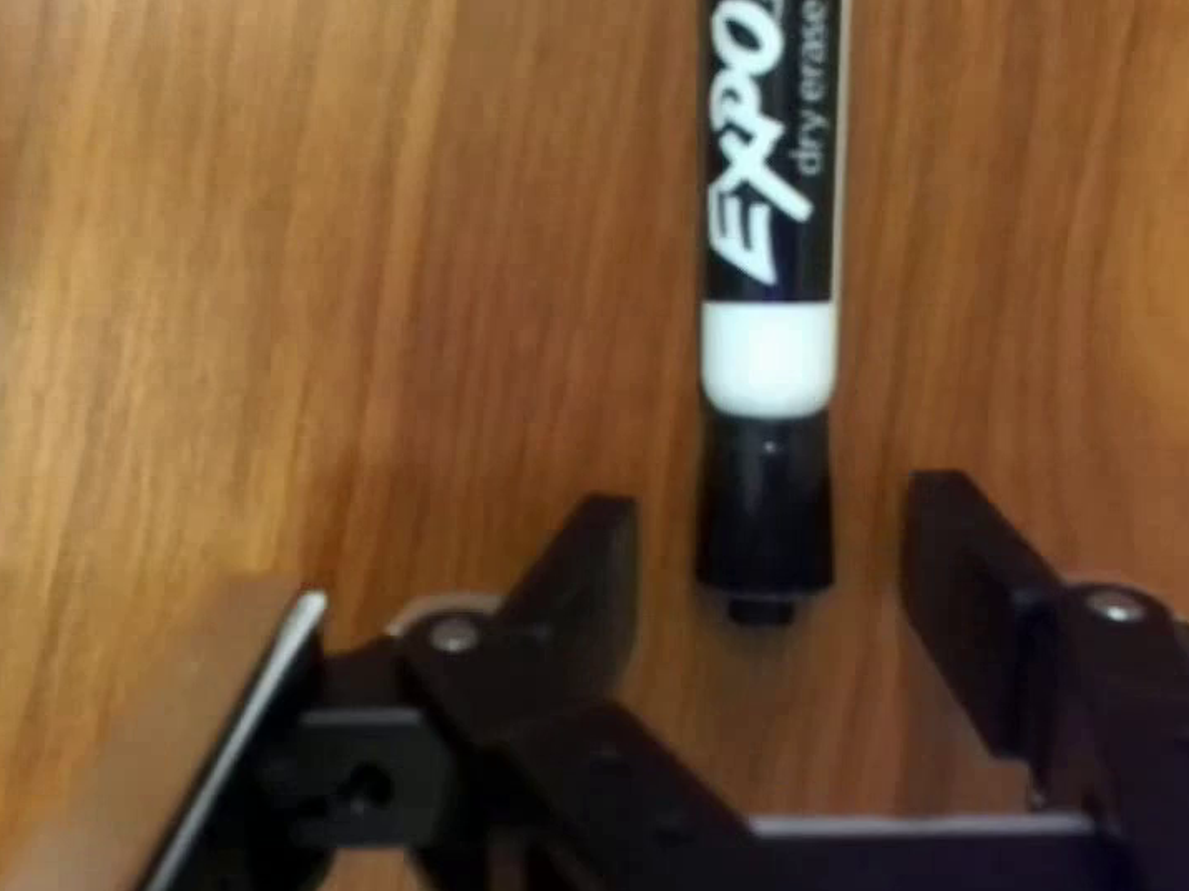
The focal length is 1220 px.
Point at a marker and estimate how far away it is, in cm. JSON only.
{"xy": [776, 128], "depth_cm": 14.4}
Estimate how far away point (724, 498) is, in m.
0.15
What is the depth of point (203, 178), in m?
0.14
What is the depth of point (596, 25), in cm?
14.8
